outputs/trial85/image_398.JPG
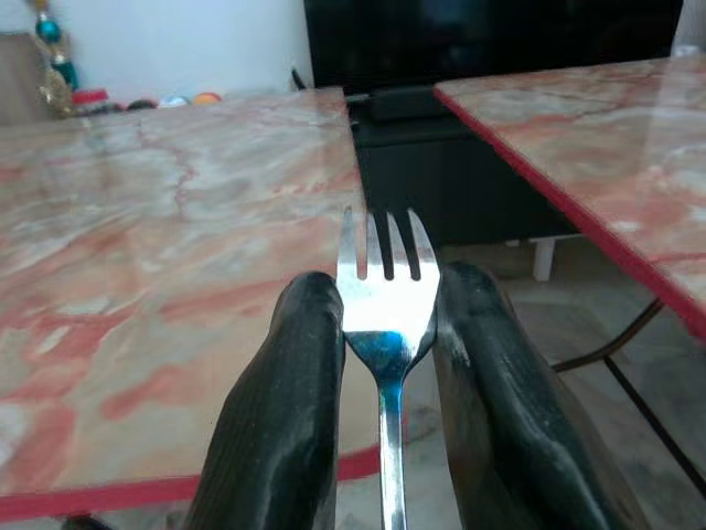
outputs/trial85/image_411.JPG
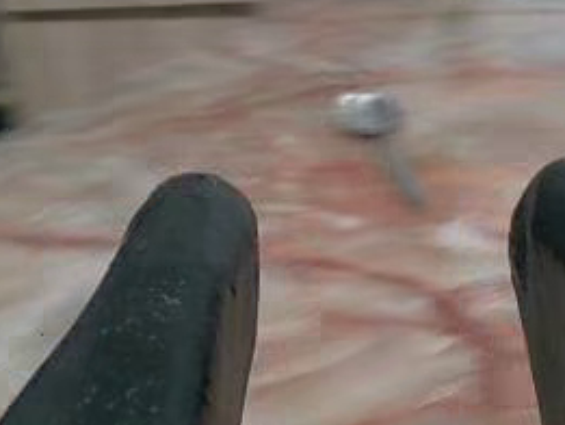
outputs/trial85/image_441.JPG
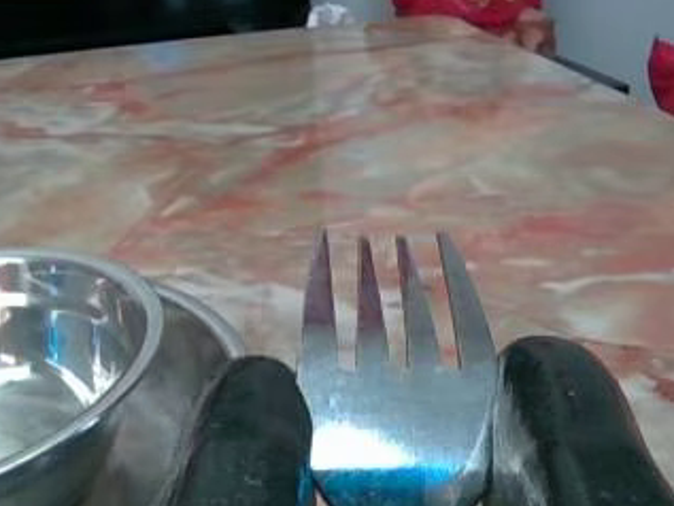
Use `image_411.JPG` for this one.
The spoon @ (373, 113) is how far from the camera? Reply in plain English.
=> Judging by eye, the spoon @ (373, 113) is 63.7 cm from the camera.
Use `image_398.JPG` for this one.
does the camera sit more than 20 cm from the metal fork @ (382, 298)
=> no
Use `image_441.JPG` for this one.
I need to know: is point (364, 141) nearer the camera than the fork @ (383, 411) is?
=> no
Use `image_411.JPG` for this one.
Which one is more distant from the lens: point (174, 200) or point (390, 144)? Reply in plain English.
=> Of point (174, 200) and point (390, 144), the more remote from the camera is point (390, 144).
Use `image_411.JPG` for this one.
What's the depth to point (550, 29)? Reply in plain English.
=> Judging by eye, point (550, 29) is 89.0 cm from the camera.
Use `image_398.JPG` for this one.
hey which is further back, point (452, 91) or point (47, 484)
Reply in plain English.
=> Between point (452, 91) and point (47, 484), the more distant from the lens is point (452, 91).
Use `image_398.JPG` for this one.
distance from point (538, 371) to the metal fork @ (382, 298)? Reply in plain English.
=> In the real scene, point (538, 371) and the metal fork @ (382, 298) are separated by 4.3 cm, point to point.
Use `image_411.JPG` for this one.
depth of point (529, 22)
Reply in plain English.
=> Judging by eye, point (529, 22) is 92.4 cm from the camera.
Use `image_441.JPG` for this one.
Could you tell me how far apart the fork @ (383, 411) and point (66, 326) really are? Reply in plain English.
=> A straight line from the fork @ (383, 411) to point (66, 326) would be 21.7 cm long.
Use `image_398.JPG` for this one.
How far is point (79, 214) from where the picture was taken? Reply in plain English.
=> From where the picture was taken, point (79, 214) is about 47.1 cm away.
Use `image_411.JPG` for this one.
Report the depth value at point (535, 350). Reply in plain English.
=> Seen from the camera, point (535, 350) lies at a depth of 10.0 cm.
